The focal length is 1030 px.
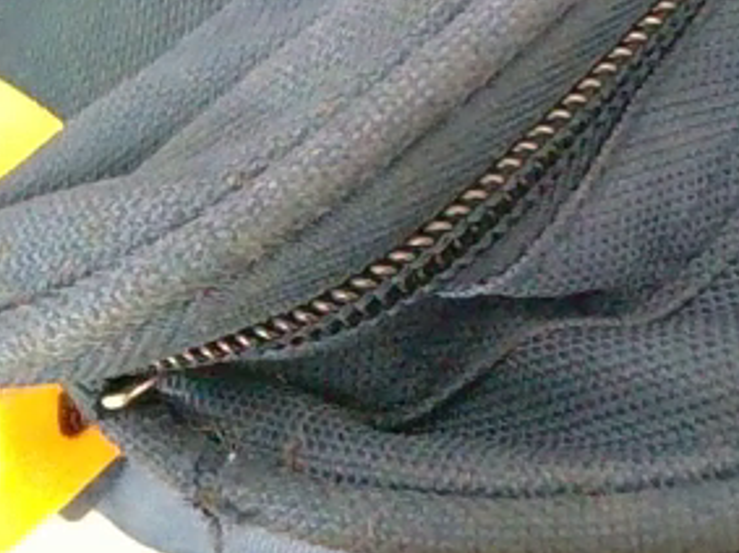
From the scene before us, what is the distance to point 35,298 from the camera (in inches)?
3.25

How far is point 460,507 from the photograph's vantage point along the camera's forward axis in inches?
3.06

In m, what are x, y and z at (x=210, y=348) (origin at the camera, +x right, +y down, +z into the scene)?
(-0.012, 0.006, 0.085)

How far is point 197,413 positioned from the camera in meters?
0.089

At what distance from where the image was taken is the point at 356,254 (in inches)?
3.28

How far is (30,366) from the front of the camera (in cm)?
8.3

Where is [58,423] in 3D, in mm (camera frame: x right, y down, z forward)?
(-31, 15, 109)

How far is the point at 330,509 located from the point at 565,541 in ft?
0.059

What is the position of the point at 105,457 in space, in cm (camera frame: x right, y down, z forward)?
(-2.7, 1.9, 11.2)

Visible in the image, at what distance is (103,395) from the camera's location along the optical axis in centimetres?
9.0

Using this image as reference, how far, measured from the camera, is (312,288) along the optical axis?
83 millimetres

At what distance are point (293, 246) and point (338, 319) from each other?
0.012m

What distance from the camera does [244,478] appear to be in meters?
0.084

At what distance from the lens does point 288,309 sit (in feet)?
0.277
